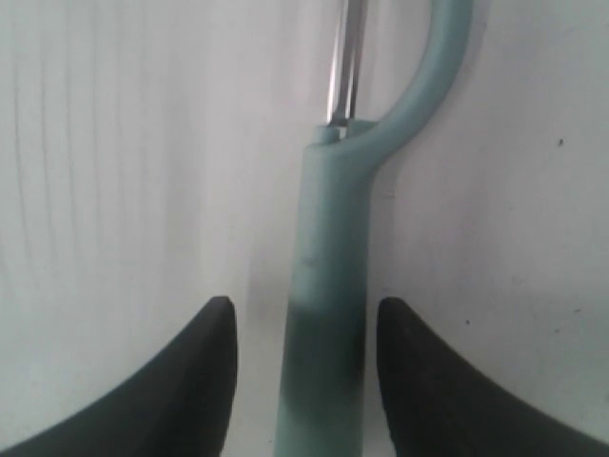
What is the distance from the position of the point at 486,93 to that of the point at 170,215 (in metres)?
0.086

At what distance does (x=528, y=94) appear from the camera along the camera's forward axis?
0.373ft

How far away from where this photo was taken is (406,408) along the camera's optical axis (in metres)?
0.091

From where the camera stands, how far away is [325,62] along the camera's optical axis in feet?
0.373

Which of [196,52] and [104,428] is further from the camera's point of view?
[196,52]

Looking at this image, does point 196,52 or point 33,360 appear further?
point 33,360

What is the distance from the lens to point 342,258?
0.113m

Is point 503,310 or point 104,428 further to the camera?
point 503,310

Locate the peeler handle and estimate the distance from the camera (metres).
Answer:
(328, 287), 0.113 metres

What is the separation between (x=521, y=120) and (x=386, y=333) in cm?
6.1

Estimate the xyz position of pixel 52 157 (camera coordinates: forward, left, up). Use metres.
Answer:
(0.123, 0.065, 0.013)

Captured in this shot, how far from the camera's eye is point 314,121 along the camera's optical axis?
0.118 meters

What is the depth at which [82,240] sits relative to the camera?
0.128 m

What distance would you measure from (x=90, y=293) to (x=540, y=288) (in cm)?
12.3

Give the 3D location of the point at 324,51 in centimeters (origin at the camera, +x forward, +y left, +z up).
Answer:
(11.3, -0.5, 3.8)

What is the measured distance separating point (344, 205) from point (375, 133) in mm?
18

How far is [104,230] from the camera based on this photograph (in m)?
0.127

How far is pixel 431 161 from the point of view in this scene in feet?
0.389
